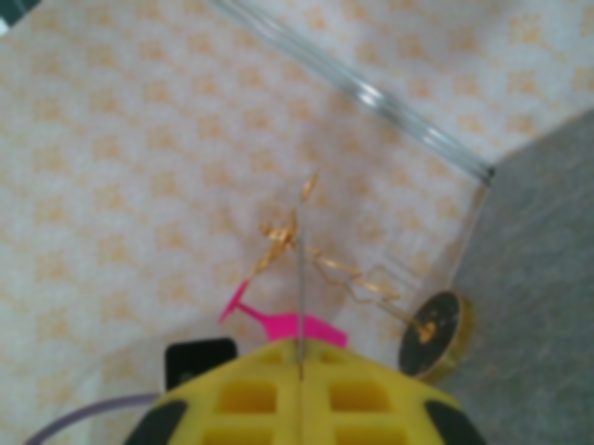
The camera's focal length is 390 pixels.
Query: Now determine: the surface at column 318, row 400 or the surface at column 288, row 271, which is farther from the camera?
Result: surface at column 288, row 271
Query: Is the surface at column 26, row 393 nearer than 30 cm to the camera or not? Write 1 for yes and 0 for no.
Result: 0
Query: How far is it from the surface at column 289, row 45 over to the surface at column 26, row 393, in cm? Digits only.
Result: 76.7
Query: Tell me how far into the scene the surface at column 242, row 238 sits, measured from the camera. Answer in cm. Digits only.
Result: 70.5
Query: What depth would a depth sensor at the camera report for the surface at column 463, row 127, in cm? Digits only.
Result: 77.5
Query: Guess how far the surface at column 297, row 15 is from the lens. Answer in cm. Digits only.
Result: 76.5
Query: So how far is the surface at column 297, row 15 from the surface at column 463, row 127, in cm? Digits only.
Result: 40.6
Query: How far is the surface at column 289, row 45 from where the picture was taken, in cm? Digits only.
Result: 80.6
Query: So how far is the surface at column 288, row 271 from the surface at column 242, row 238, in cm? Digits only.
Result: 10.2
